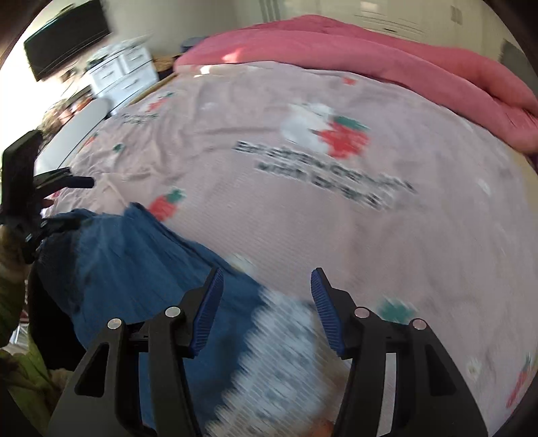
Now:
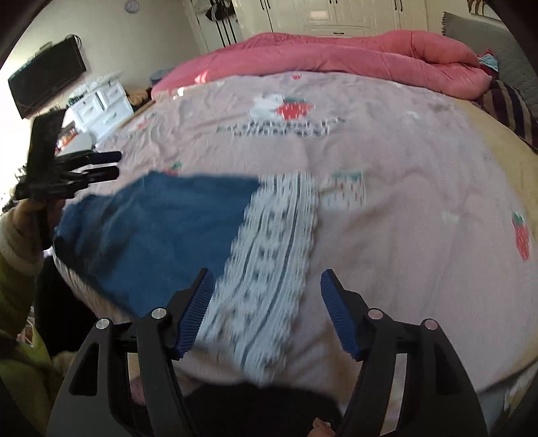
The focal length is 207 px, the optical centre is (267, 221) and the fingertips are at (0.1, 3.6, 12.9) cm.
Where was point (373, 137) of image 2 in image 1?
[442, 230]
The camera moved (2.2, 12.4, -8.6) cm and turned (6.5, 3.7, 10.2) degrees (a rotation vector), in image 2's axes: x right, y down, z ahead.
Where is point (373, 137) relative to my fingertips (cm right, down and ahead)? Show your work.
Match in image 1: (442, 230)
Lens distortion: too large to triangulate
Estimated depth ≈ 26.8 cm
Right of the camera ≈ 16.3 cm
Down from the camera ≈ -12.8 cm
Offset = (right, down, depth) - fingertips = (16.3, -12.8, 26.8) - (0.1, 3.6, 12.9) = (16.2, -16.4, 13.9) cm
Between the fingers? no
